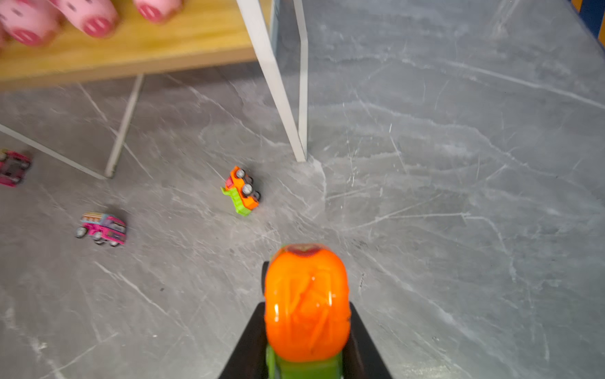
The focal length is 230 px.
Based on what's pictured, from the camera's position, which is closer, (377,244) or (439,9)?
(377,244)

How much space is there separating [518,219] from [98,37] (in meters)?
0.408

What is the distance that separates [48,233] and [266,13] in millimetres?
398

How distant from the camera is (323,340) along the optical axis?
68mm

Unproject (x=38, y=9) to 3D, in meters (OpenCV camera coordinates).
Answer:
(-0.199, -0.127, 0.172)

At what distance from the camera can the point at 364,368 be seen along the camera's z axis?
0.210ft

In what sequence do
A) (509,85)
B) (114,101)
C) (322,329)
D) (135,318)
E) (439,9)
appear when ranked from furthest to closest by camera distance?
(114,101)
(439,9)
(509,85)
(135,318)
(322,329)

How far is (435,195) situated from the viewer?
0.857ft

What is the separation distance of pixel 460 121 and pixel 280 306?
1.046 feet

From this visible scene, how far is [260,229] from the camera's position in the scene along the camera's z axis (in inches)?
10.97

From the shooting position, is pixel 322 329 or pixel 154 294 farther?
pixel 154 294

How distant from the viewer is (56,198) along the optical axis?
0.340 metres

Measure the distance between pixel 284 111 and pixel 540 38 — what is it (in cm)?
38.0

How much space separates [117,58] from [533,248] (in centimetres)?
39.6

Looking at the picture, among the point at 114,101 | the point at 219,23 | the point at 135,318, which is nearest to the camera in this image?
the point at 219,23

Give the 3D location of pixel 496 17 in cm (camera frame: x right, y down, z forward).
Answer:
(28.7, -23.7, 33.0)

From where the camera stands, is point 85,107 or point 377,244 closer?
point 377,244

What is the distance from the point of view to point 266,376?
3.33 inches

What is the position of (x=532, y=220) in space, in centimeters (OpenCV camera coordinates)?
(23.9, 3.0, 23.9)

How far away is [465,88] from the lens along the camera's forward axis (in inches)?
11.80

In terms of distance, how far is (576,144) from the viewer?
25.6 cm

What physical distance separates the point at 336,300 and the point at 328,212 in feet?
0.674

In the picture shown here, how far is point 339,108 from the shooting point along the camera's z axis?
318 mm
